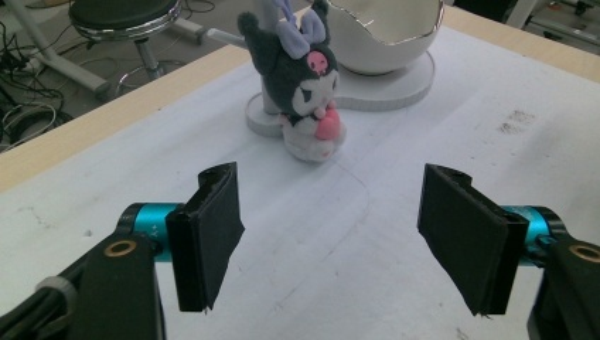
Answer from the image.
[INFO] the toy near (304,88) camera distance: 23.4 cm
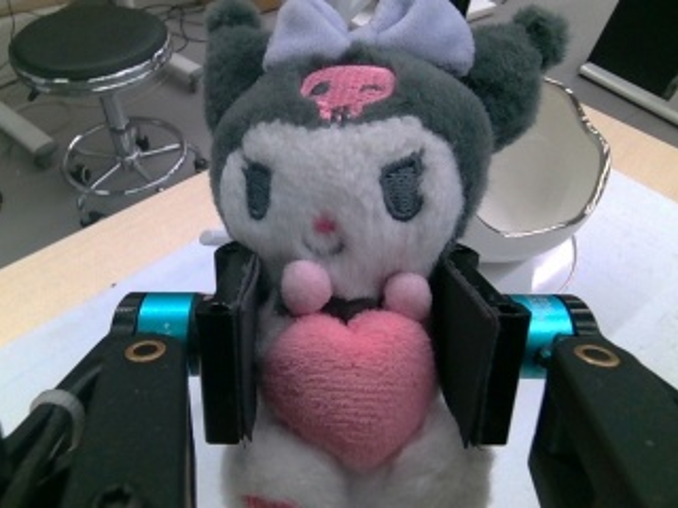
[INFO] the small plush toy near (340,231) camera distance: 8.4 cm
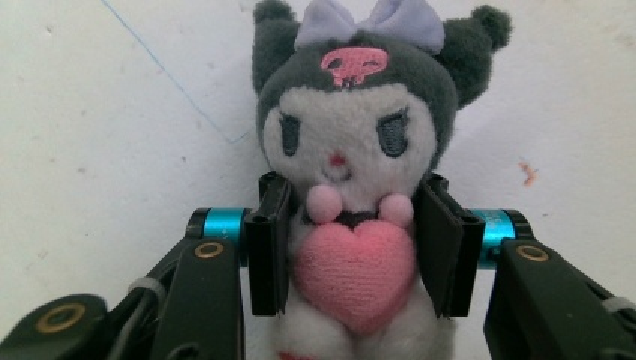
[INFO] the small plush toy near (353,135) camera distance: 8.0 cm
